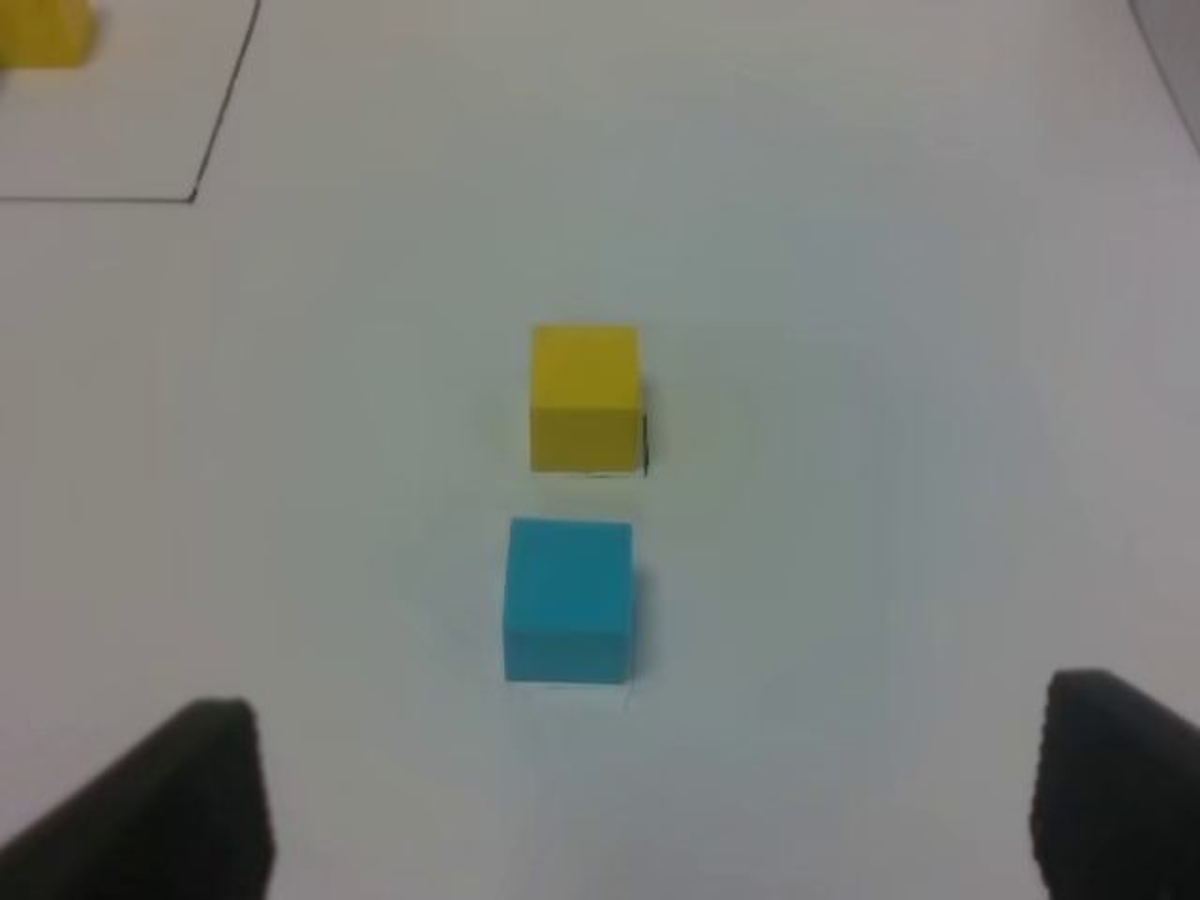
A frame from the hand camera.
Prompt: Would you say the loose yellow cube at [587, 398] is wider than 10 mm?
Response: yes

Prompt: Find the real distance, not the image one, between the loose yellow cube at [587, 398] and the loose sky-blue cube at [569, 600]. Give it in millimetres.
Response: approx. 69 mm

